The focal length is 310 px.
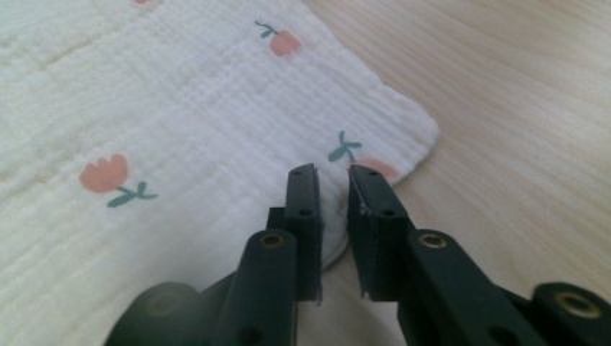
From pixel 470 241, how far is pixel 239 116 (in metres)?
0.099

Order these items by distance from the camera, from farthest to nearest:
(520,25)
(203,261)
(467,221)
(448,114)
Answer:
(520,25)
(448,114)
(467,221)
(203,261)

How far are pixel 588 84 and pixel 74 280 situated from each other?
0.222 m

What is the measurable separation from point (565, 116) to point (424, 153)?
68 mm

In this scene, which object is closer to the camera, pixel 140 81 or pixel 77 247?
pixel 77 247

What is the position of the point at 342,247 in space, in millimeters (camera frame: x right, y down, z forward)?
(11, 22, 92)

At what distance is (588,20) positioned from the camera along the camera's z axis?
0.531ft

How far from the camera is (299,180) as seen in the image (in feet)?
0.293

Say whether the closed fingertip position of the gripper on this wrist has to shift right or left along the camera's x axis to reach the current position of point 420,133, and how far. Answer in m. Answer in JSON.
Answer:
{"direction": "right", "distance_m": 0.038}

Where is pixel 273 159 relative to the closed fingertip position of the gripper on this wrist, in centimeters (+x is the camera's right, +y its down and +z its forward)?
(-2.1, -1.4, 0.8)

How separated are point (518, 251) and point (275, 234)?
89 mm

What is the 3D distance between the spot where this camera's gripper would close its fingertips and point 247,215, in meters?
0.031

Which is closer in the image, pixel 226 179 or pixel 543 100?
pixel 226 179

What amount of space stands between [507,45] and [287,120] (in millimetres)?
117

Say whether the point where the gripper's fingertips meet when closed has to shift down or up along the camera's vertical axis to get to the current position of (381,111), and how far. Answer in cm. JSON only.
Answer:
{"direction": "up", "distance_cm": 3.5}

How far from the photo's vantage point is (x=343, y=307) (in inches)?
3.87

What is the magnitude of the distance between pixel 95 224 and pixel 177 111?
0.173ft

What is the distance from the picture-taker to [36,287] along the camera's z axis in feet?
0.323

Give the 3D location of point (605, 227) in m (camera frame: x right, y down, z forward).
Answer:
(0.109, 0.019, 0.112)

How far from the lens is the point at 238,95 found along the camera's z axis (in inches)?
5.30

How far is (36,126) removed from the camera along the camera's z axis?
12.5 centimetres

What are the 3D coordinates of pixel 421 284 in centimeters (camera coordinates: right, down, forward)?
(2.3, 2.1, 6.0)

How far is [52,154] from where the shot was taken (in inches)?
4.72

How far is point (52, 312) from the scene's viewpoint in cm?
9.6

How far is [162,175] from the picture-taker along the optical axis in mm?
117

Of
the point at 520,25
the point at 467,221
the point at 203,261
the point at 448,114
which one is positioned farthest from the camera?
the point at 520,25

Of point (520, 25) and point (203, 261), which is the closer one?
point (203, 261)
